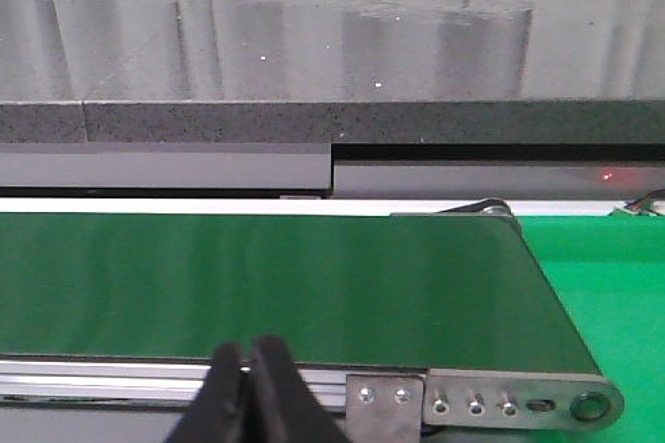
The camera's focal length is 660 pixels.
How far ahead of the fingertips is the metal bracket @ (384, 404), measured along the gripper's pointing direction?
14.8 centimeters
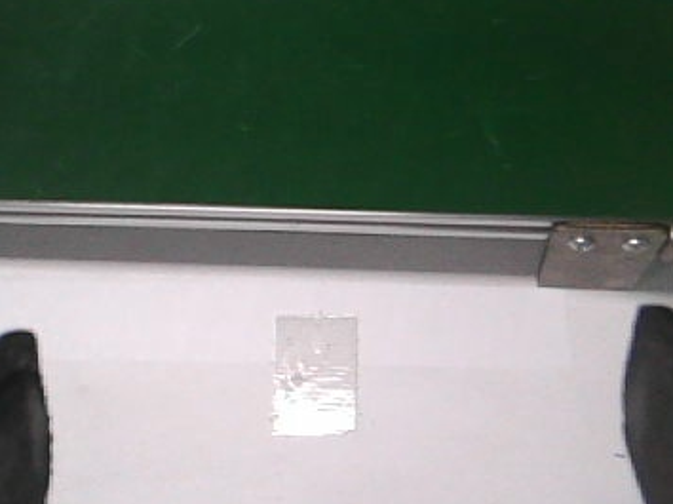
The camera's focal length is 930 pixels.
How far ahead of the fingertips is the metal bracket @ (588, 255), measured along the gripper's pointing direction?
16.9 centimeters
